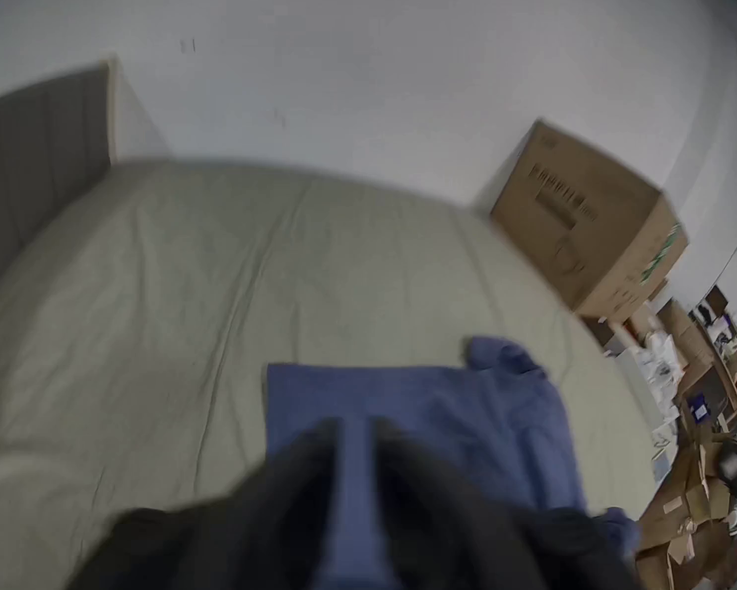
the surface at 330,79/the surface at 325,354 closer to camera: The surface at 325,354
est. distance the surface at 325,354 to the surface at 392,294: 191 mm
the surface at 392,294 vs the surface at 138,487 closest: The surface at 138,487
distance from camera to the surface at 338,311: 439 mm
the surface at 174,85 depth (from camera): 562 mm
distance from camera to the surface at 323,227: 607 mm
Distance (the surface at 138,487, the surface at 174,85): 988 mm
